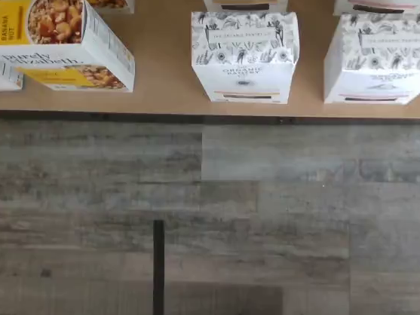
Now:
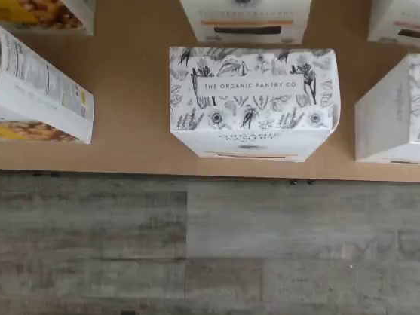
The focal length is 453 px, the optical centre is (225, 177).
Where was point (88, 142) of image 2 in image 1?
[131, 91]
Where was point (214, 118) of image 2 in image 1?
[219, 56]
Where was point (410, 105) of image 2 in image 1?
[342, 47]
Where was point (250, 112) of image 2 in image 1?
[242, 52]
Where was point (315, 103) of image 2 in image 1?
[283, 45]
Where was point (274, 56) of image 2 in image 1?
[257, 16]
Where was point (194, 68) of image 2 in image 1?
[207, 25]
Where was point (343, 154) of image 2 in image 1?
[316, 100]
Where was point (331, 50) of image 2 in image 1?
[293, 13]
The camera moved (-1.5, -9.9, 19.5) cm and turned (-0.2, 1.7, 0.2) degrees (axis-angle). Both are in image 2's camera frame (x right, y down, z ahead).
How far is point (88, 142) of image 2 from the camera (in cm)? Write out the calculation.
Same point in image 1: (131, 91)
Lens distortion: small
With the camera's turn undone = (131, 91) rotated by (0.2, -1.7, -0.2) degrees = (117, 89)
Disparity in y = 89 - 142 = -53 px
Pixels from centre = 89 - 177 = -88 px
Depth = (focal length · move down - pixels from centre · move ahead) / disparity = (453 · (-9.9) - (-88) · 19.5) / (-53) = (-4484.7 - (-1716)) / (-53) = -2768.7 / (-53) = 52.2 cm
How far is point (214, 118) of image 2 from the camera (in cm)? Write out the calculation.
Same point in image 1: (219, 56)
Lens distortion: small
With the camera's turn undone = (219, 56) rotated by (0.2, -1.7, -0.2) degrees = (205, 54)
Disparity in y = 54 - 118 = -64 px
Pixels from centre = 54 - 177 = -123 px
Depth = (focal length · move down - pixels from centre · move ahead) / disparity = (453 · (-9.9) - (-123) · 19.5) / (-64) = (-4484.7 - (-2398.5)) / (-64) = -2086.2 / (-64) = 32.6 cm
